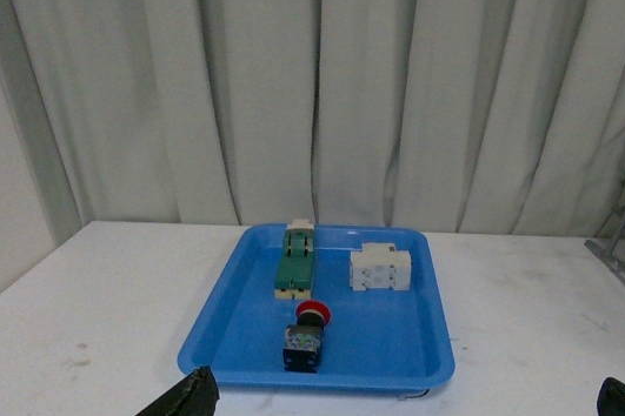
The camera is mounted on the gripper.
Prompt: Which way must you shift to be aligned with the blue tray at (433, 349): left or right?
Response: right

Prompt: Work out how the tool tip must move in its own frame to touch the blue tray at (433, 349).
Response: right by 7.0 cm, down by 23.5 cm and forward by 29.7 cm

